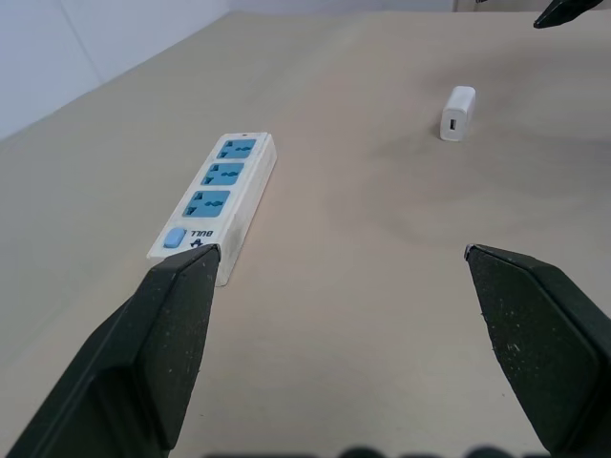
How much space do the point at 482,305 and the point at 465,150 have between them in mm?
299

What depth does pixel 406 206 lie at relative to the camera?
1.031 feet

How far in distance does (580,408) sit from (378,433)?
0.507ft

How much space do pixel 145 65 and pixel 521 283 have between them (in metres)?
0.773

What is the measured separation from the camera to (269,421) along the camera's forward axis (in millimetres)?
208

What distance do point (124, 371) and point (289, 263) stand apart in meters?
0.235

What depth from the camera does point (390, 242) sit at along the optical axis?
0.288m

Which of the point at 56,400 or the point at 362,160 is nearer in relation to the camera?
the point at 56,400

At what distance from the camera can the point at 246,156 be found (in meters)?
0.340

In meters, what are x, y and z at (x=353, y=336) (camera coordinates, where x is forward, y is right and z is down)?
(0.237, 0.030, 0.067)

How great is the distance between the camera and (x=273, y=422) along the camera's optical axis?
0.208 m

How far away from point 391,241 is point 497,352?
202 millimetres

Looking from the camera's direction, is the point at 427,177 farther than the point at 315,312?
Yes

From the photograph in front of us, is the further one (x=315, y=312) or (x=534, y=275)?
(x=315, y=312)

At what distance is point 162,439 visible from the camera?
0.220 ft

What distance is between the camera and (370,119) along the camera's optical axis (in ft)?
1.397

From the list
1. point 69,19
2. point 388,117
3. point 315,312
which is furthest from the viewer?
point 69,19

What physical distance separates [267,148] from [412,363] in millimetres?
230

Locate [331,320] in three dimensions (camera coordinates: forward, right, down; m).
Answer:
(0.248, 0.017, 0.059)

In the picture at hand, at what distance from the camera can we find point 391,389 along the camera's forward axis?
0.688 feet

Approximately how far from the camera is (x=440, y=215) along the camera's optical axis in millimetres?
301

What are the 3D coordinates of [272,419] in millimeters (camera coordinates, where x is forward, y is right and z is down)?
(209, -19, 105)

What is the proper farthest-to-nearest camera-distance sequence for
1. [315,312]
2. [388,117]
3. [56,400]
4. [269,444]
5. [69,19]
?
[69,19] > [388,117] > [315,312] > [269,444] > [56,400]
